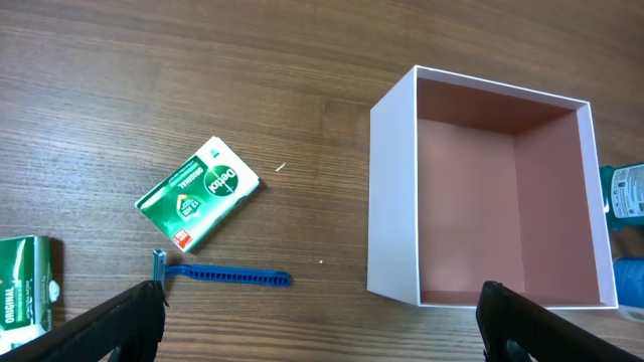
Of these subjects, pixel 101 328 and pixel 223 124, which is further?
pixel 223 124

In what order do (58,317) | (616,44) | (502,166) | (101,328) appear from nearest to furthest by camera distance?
(101,328), (58,317), (502,166), (616,44)

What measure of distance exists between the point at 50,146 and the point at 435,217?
364 millimetres

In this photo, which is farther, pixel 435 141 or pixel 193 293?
pixel 435 141

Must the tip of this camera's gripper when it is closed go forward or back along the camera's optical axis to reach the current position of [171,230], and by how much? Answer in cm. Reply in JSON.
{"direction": "forward", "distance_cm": 16.4}

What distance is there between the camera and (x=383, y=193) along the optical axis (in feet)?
0.98

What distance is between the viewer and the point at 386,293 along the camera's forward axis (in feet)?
0.90

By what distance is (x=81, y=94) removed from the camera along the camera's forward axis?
0.941 feet

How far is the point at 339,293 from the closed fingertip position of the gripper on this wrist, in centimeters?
22.4

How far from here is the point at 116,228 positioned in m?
0.27

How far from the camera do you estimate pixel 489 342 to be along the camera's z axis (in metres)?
0.09

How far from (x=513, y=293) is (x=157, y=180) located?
28.5 cm

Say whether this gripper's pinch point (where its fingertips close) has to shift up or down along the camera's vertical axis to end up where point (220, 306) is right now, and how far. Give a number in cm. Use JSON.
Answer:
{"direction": "down", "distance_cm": 7.3}

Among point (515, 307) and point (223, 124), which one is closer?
point (515, 307)

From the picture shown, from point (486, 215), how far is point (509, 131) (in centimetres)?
10.8

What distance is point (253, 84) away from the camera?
329 mm

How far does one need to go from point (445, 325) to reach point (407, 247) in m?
0.14

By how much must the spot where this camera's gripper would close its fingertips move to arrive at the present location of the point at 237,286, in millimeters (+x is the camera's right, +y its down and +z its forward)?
(-73, 58, 191)

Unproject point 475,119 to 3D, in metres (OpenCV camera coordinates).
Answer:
(0.169, -0.069, 0.358)

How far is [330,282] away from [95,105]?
26.6cm

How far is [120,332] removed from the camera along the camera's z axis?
0.248ft

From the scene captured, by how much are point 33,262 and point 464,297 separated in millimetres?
344

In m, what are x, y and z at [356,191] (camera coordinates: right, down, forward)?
(0.035, 0.010, 0.333)

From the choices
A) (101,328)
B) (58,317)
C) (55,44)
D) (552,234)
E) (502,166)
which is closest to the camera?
(101,328)

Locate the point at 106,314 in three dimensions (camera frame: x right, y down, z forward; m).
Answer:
(-0.048, 0.029, 0.072)

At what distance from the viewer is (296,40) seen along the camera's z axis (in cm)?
35.2

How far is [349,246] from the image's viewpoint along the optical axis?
0.32m
